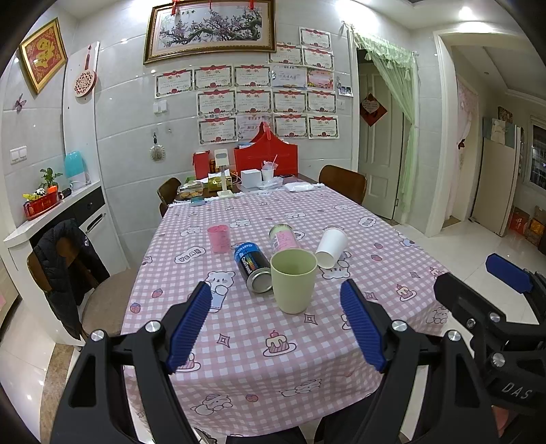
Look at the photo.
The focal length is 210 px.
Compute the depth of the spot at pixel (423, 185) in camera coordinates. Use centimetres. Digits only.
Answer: 196.3
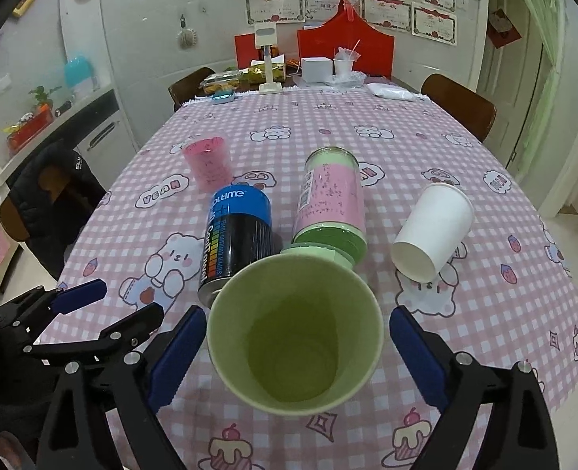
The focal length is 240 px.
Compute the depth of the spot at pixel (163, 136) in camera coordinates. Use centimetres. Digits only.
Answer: 50.8
